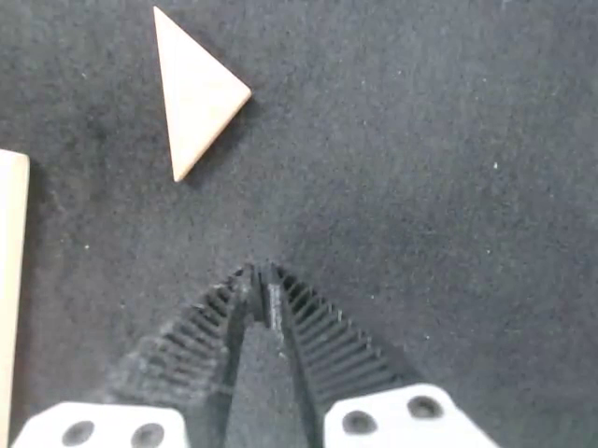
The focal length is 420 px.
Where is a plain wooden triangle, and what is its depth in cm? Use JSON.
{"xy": [192, 93], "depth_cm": 12.1}
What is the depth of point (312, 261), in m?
0.14
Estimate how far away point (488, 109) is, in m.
0.13
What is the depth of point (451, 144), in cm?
13.3
